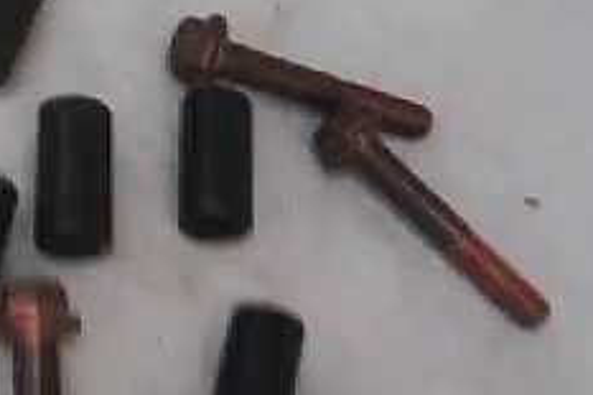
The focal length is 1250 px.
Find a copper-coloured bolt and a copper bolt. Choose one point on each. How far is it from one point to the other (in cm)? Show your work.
Copper-coloured bolt: pixel (39, 319), depth: about 26.0 cm
Copper bolt: pixel (349, 141), depth: about 30.1 cm
Offset across the image: about 8.1 cm
Depth offset = 30.1 - 26.0 = 4.1 cm
Straight-line distance = sqrt(offset across the image^2 + depth offset^2) = sqrt(8.1^2 + 4.1^2) = 9.1 cm
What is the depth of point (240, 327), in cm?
27.7
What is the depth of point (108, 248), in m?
0.28
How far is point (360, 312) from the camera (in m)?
0.30
